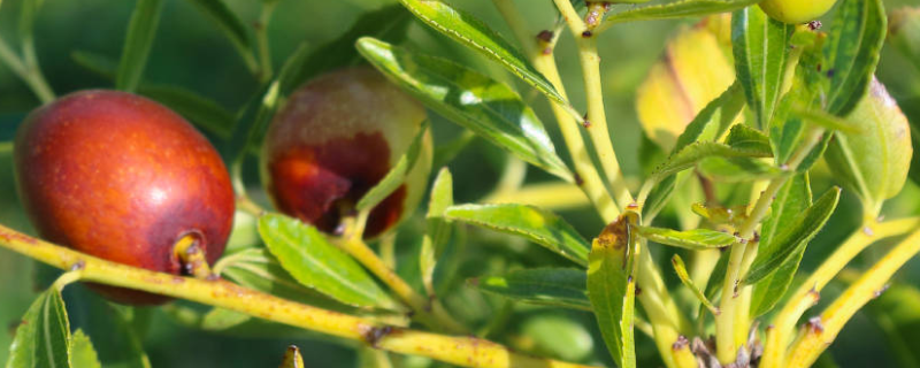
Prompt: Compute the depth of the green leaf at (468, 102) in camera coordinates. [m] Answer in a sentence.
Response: The green leaf at (468, 102) has a depth from the camera of 0.152m.

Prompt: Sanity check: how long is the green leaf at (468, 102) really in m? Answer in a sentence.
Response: The object referred to as the green leaf at (468, 102) is roughly 0.026m long.

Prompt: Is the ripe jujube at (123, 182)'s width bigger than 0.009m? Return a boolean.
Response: true

